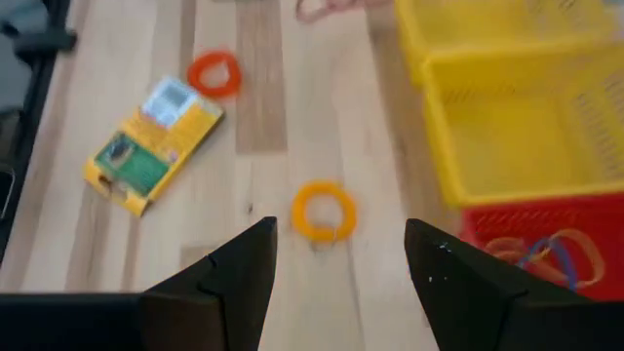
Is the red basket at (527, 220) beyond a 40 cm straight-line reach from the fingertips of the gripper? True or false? False
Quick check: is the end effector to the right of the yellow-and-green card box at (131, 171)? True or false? True
